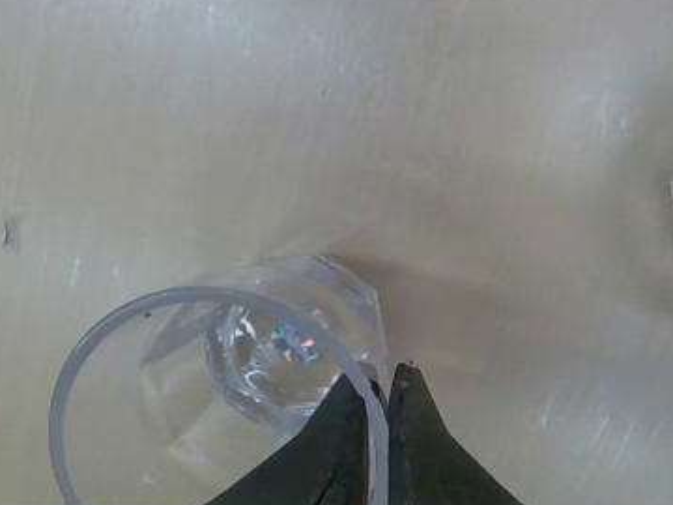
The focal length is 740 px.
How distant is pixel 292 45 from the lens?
0.190 m

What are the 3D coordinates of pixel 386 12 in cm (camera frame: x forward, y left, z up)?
(18.4, -1.2, 5.9)

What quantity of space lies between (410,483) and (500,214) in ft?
0.368

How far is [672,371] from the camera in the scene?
0.184 m

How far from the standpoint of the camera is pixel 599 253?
18.2cm

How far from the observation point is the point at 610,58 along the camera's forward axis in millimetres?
174

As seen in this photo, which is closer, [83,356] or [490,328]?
[490,328]

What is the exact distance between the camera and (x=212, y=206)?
0.202 meters

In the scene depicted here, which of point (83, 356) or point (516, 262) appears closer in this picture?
point (516, 262)

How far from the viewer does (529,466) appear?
196 mm

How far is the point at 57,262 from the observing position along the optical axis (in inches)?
8.44

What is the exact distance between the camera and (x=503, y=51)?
179mm

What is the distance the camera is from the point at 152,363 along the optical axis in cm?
21.3

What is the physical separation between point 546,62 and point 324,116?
5.7cm

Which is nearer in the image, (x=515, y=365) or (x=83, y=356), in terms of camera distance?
(x=515, y=365)

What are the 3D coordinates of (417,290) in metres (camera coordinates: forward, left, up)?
(0.194, -0.022, -0.010)

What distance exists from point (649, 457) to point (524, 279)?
0.060 metres

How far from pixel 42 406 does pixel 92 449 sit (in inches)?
0.77

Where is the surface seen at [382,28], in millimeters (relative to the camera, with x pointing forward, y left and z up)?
(184, -12, 55)

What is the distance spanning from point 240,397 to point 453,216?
3.06 inches
